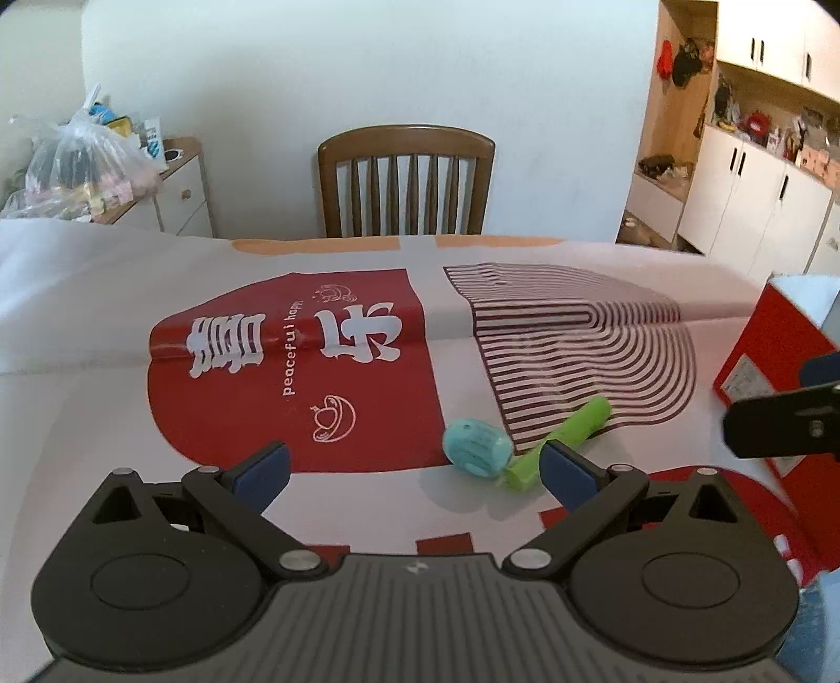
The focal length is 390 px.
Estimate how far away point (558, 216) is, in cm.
113.8
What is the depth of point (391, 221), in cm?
104.5
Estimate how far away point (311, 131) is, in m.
0.867
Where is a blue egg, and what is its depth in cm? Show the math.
Location: (476, 446)
Edge pixels: (443, 434), (509, 461)
Span in pixels = √((509 − 443)² + (461 − 434)²) = 71 px
Physical span ≈ 3.9 cm
Distance from the camera = focal length × physical span / span in pixels = 390 × 3.9 / 71 = 21.4 cm
